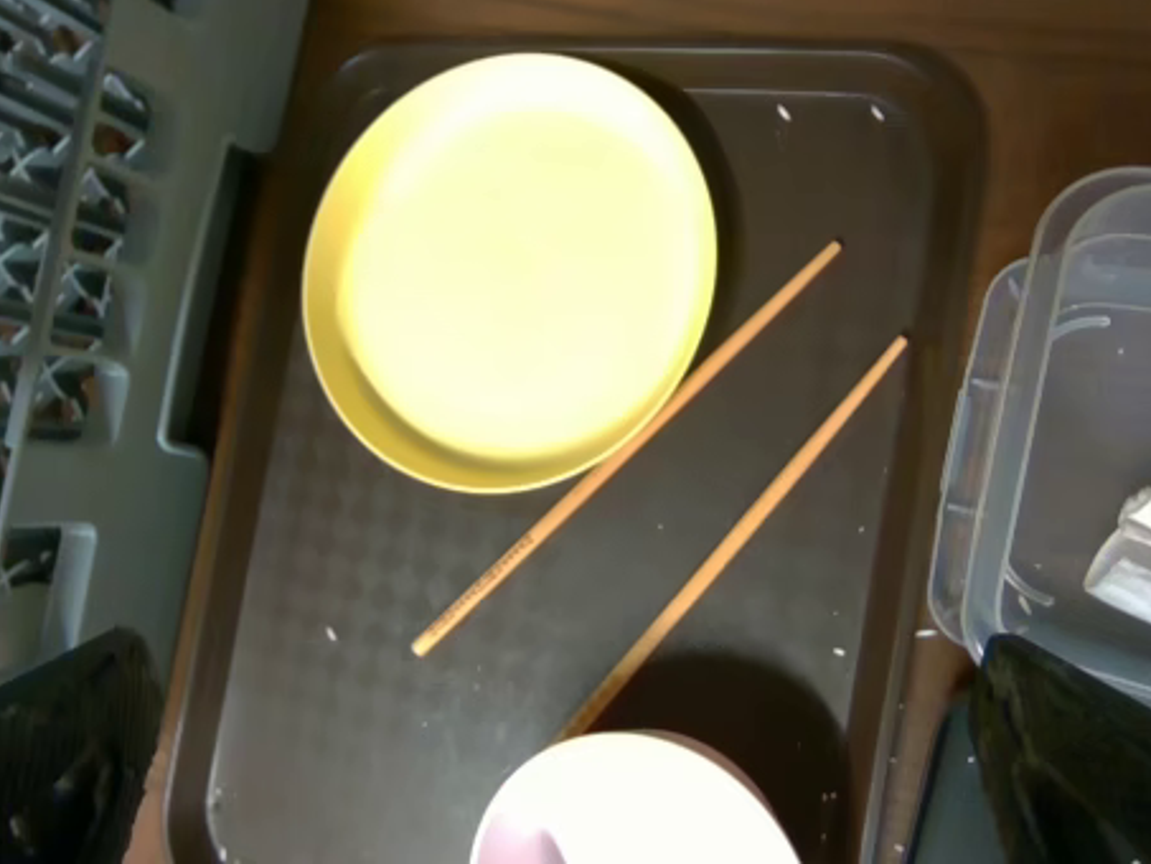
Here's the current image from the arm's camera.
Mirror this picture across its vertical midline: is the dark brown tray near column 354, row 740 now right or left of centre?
right
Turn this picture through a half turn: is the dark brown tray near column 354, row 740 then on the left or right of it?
right
